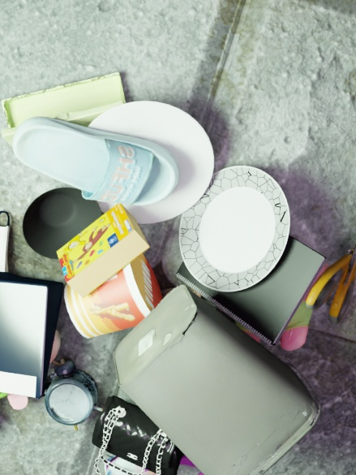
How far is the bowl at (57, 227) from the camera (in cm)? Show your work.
Endpoints: (28, 244), (80, 192)
True size ≈ 11.5 cm
Size in pixels = sqrt((80 - 28)^2 + (244 - 192)^2) = 74 px
Focal length ≈ 740 px
Distance from the camera = focal length * true size / size in pixels = 740 * 11.5 / 74 = 115.0 cm
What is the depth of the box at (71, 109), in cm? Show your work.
Endpoints: (1, 132), (126, 101)
True size ≈ 19.2 cm
Size in pixels = sqrt((126 - 1)^2 + (132 - 101)^2) = 129 px
Distance from the camera = focal length * true size / size in pixels = 740 * 19.2 / 129 = 110.1 cm
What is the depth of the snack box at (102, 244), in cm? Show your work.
Endpoints: (64, 279), (138, 224)
True size ≈ 13.8 cm
Size in pixels = sqrt((138 - 64)^2 + (279 - 224)^2) = 92 px
Distance from the camera = focal length * true size / size in pixels = 740 * 13.8 / 92 = 111.0 cm
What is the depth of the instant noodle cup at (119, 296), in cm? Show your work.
Endpoints: (70, 320), (157, 282)
True size ≈ 14.8 cm
Size in pixels = sqrt((157 - 70)^2 + (320 - 282)^2) = 95 px
Distance from the camera = focal length * true size / size in pixels = 740 * 14.8 / 95 = 115.3 cm
